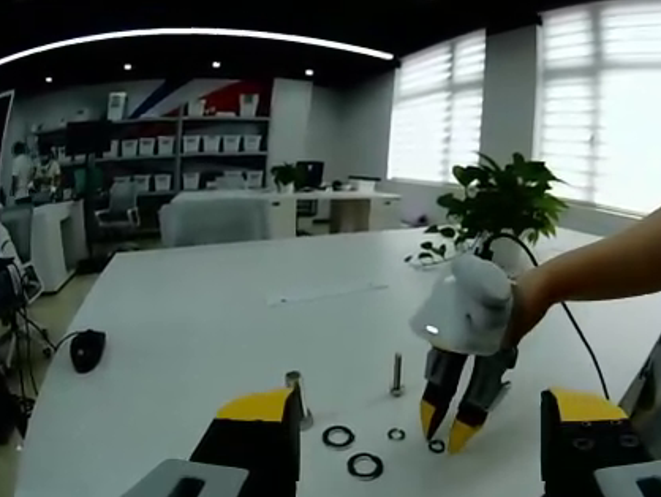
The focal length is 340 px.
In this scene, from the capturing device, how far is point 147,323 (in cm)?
56.5

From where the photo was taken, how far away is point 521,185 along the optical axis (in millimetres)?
900

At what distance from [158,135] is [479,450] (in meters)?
5.270

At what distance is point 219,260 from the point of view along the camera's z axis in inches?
39.17

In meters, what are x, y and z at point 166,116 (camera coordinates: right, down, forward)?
(-2.564, -1.912, 4.350)

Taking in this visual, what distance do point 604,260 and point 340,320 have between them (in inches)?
18.49

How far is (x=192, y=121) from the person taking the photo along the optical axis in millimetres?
4518

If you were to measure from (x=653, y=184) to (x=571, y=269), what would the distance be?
234.2 centimetres

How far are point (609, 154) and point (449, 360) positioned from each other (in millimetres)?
2534

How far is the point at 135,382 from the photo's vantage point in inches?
15.42

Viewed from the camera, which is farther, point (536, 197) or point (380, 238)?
point (380, 238)

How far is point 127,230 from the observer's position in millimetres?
3513

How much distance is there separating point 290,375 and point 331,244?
36.19 inches

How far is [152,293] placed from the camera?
711 mm

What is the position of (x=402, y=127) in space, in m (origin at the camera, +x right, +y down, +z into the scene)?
(0.924, -1.647, 4.260)

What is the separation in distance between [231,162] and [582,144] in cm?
458.5

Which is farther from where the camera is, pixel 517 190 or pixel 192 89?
pixel 192 89

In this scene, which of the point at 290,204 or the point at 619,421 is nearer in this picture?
the point at 619,421

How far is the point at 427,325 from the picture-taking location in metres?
0.243

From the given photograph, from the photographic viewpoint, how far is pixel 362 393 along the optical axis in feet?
1.320

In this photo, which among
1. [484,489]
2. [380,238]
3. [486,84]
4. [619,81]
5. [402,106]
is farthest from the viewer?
[402,106]

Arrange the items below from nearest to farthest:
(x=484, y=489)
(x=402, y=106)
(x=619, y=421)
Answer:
(x=619, y=421) → (x=484, y=489) → (x=402, y=106)

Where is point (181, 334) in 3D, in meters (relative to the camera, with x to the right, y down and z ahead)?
(-0.270, 0.147, 0.538)
